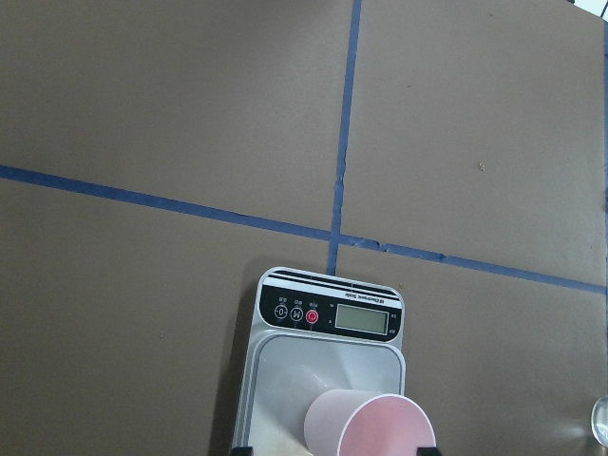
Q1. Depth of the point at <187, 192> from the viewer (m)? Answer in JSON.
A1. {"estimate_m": 0.390}

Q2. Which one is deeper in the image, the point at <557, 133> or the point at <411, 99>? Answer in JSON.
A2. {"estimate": "point at <557, 133>"}

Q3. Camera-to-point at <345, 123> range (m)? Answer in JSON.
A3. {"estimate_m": 0.459}

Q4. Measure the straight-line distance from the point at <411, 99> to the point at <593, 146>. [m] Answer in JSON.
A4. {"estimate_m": 0.291}

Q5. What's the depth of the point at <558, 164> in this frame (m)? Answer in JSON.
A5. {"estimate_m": 0.567}

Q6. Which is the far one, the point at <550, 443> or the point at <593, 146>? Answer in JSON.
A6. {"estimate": "point at <593, 146>"}

